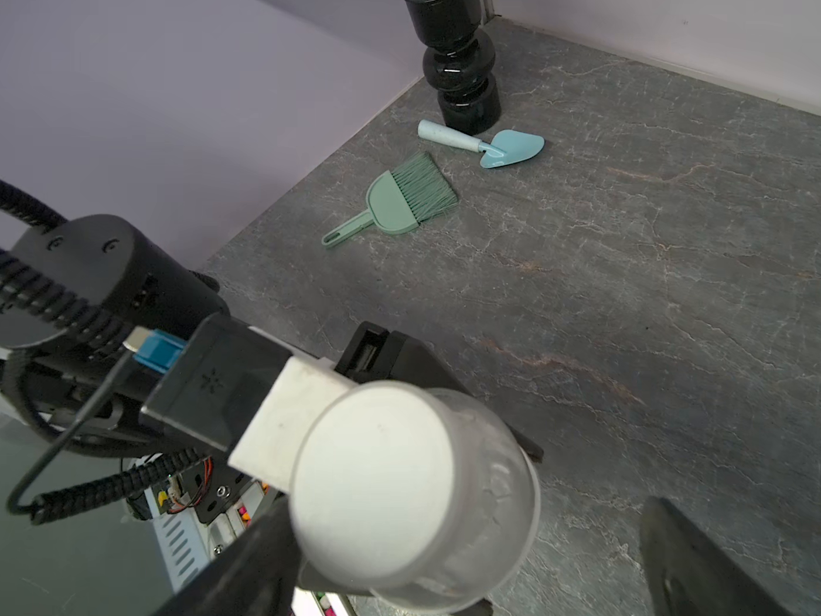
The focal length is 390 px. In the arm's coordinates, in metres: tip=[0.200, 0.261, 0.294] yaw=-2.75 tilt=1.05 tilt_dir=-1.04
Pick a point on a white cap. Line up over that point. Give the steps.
White cap: pixel (377, 472)
Where the gripper would land: (470, 525)
Error right in the image ≈ -0.016 m
Error up in the image ≈ 0.008 m
Image right, in the arm's axes = (cos(yaw), sin(yaw)) = (cos(-2.75), sin(-2.75)) = (-0.924, -0.382)
Image up, in the arm's axes = (-sin(yaw), cos(yaw)) = (0.382, -0.924)
Move = error right × image right + error up × image up = -0.016 × (-0.924, -0.382) + 0.008 × (0.382, -0.924) = (0.018, -0.001) m
Goal = tip + move = (0.200, 0.261) + (0.018, -0.001) = (0.218, 0.260) m
Distance to move = √(0.018² + (-0.001)²) = 0.018 m
Lined up to begin with (within 0.02 m)? 0.018 < 0.02, so yes
